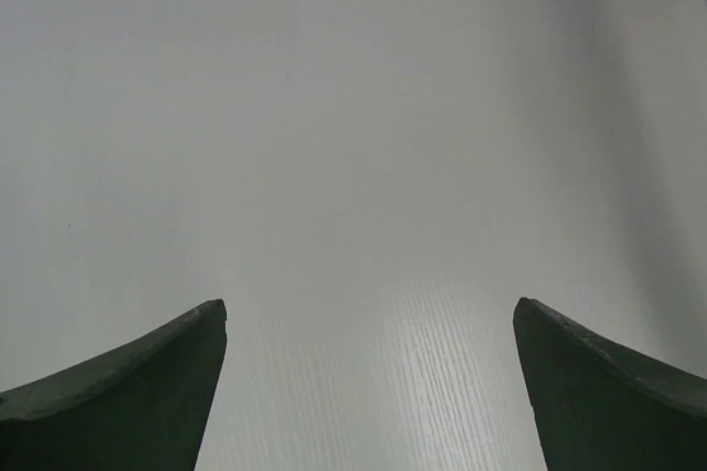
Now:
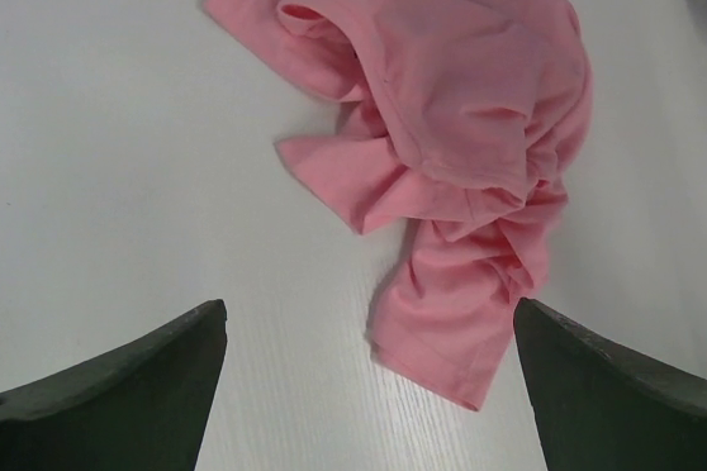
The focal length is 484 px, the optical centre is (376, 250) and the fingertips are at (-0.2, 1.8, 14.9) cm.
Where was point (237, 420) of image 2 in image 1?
[273, 429]
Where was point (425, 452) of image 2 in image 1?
[456, 465]
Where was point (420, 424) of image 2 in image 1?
[451, 437]
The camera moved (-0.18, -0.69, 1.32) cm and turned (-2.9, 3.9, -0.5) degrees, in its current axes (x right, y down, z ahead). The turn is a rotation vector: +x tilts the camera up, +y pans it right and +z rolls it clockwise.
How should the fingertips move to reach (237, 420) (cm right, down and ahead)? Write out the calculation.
Same point in image 1: (273, 429)
Lens distortion: small
With the camera's turn undone = (273, 429) rotated by (2.9, -3.9, 0.5) degrees = (239, 403)
Shift in y = 403 − 420 = -17 px
Pixels from centre = 403 − 250 = 153 px
Depth = (focal length × move down − pixels from centre × move ahead) / shift = (484 × (-0.69) − 153 × 1.32) / (-17) = (-333.96 − 201.96) / (-17) = -535.92 / (-17) = 31.5 cm
Right of the camera = (x − centre x) × depth / focal length = (237 − 376) × 31.5 / 484 = -9.0 cm
Down from the camera = (y − centre y) × depth / focal length = (420 − 250) × 31.5 / 484 = 11.1 cm
Offset = (right, down, depth) − fingertips = (-9.0, 11.1, 31.5) − (-0.2, 1.8, 14.9) = (-8.8, 9.3, 16.6) cm
Between the fingers? no
